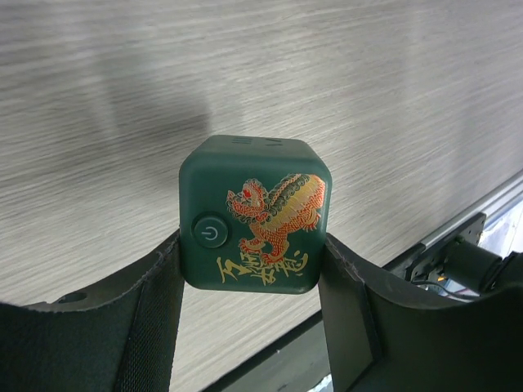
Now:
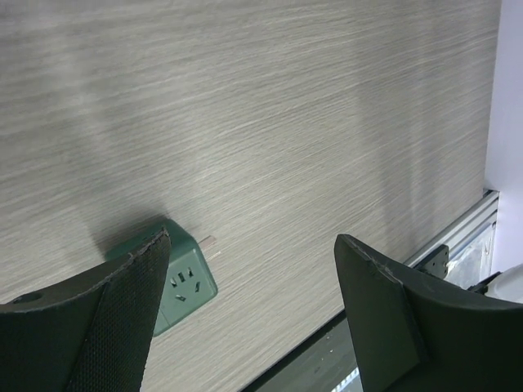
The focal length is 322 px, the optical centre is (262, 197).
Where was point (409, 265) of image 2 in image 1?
[446, 230]
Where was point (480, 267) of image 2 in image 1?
[503, 243]
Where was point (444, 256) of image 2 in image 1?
[480, 225]
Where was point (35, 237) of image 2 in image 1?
[45, 114]
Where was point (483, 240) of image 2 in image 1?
[513, 214]
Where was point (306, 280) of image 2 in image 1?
[353, 231]
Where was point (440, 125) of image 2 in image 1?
[512, 72]
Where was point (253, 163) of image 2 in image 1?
[326, 70]
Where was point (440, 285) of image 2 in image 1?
on the gripper
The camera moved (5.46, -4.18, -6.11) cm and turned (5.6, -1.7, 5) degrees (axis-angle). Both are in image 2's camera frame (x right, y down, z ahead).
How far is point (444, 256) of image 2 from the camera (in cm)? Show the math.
Same point in image 1: (480, 225)
Lens distortion: small
With the camera's turn undone = (480, 225) rotated by (-5.6, 1.7, -5) degrees = (500, 238)
Disparity in x = 500 - 444 = 56 px
Pixels from centre = 500 - 262 = 238 px
Depth = (focal length * move right - pixels from centre * move ahead) / disparity = (322 * 5.46 - 238 * (-6.11)) / 56 = (1758.12 - (-1454.18)) / 56 = 3212.3 / 56 = 57.4 cm
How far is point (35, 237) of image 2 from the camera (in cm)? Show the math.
Same point in image 1: (45, 114)
Lens distortion: small
With the camera's turn undone = (45, 114) rotated by (-5.6, 1.7, -5) degrees = (57, 166)
Disparity in y = 166 - 237 = -71 px
Pixels from centre = 166 - 197 = -31 px
Depth = (focal length * move down - pixels from centre * move ahead) / disparity = (322 * (-4.18) - (-31) * (-6.11)) / (-71) = (-1345.96 - 189.41) / (-71) = -1535.37 / (-71) = 21.6 cm
